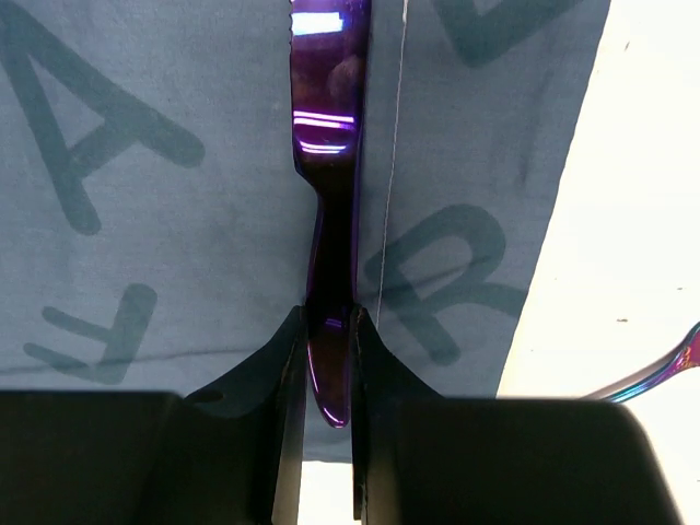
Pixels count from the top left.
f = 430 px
Input: Guess how far the surface at (x=471, y=185) is from the lens.
Output: 13.2 cm
Input: Does the camera see the surface at (x=581, y=346) at a greater distance than the surface at (x=220, y=143)?
Output: yes
Input: i need the depth for the surface at (x=629, y=107)
Output: 12.1 cm
Input: Give the depth of the surface at (x=182, y=282) relative to the camera.
Output: 15.0 cm
Input: Which of the surface at (x=312, y=426) and the surface at (x=426, y=39) is at the greater distance from the camera?
Output: the surface at (x=312, y=426)
